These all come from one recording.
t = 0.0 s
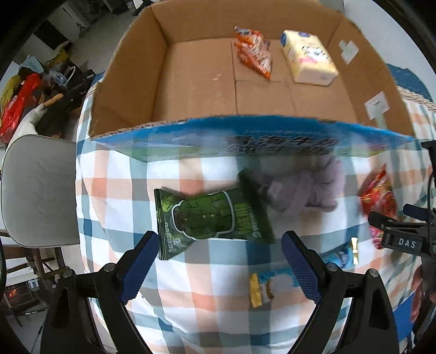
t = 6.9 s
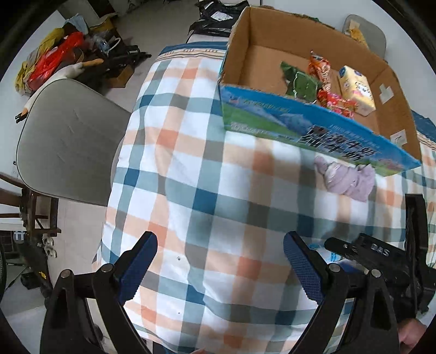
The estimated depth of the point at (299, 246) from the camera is 8.5 centimeters.
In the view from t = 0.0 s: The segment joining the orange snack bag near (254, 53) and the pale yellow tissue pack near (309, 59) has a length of 7.6 centimeters.
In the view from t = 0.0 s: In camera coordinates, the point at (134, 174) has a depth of 20.3 centimeters.
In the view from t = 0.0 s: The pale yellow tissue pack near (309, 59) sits 15.1 centimeters from the camera.
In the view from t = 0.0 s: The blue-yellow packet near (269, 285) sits 16.8 centimeters from the camera.
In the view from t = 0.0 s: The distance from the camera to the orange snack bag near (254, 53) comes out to 17.1 centimeters.
